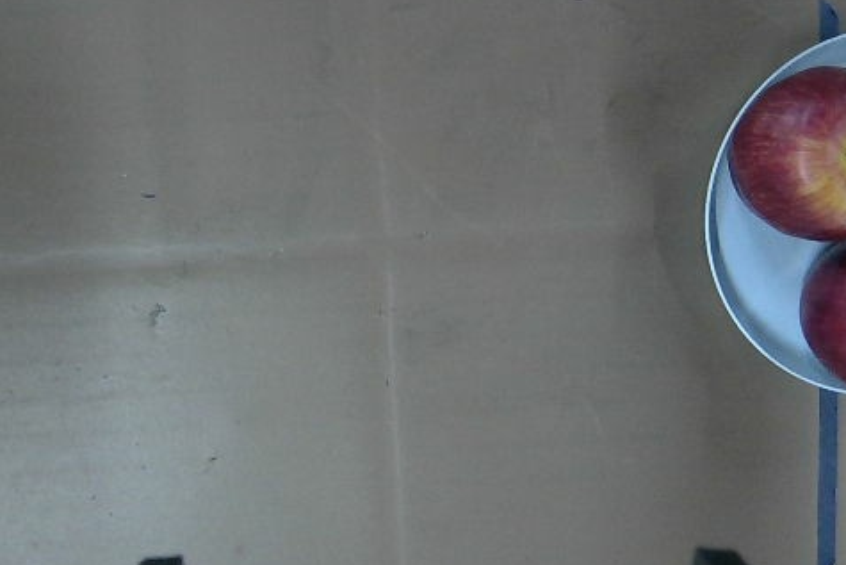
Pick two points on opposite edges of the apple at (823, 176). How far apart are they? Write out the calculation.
Actual span ≈ 7.6 cm
Opposite edges: (815, 239), (839, 68)
Apparent span = √((839 − 815)² + (239 − 68)²) = 173 px
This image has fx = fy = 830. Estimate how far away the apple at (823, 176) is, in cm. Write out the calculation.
Distance = focal length × actual span / apparent span = 830 × 7.6 / 173 = 36.5 cm
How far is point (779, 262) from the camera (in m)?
0.42
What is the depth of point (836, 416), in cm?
44.0
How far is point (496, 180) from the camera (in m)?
0.42
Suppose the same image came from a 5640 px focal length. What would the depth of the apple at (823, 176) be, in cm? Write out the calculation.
Distance = focal length × actual span / apparent span = 5640 × 7.6 / 173 = 247.8 cm
